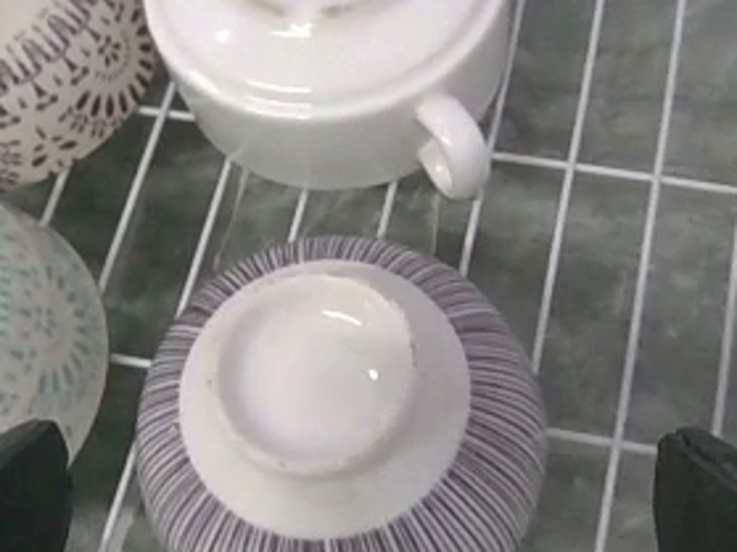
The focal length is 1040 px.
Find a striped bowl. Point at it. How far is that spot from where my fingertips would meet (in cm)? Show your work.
Where the fingertips would meet: at (378, 437), depth: about 14.9 cm
Striped bowl: at (342, 408), depth: about 23.4 cm
Forward = object depth - fingertip depth = 23.4 - 14.9 = 8.5 cm
Right of the fingertips: about -1.0 cm
Down from the fingertips: about 0.3 cm
Total distance = sqrt(forward^2 + right^2 + down^2) = sqrt(8.5^2 + (-1.0)^2 + 0.3^2) = 8.6 cm
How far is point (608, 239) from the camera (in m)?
0.36
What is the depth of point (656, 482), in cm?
14.7
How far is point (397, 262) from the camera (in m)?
0.27
